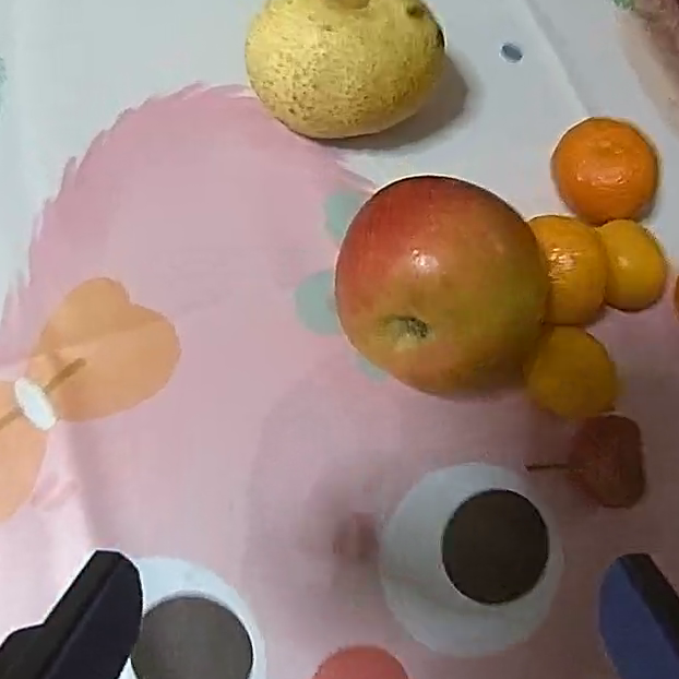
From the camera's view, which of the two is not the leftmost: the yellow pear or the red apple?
The red apple.
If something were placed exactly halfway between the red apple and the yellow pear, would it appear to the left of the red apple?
Yes.
